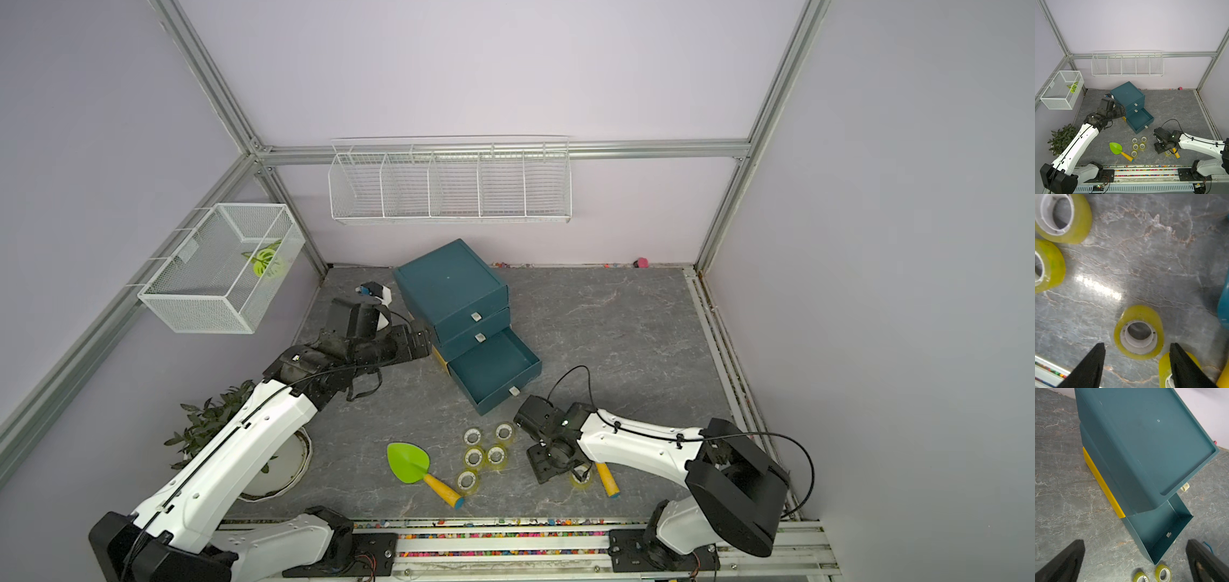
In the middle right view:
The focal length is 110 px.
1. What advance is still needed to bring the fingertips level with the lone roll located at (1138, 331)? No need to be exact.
1 inch more.
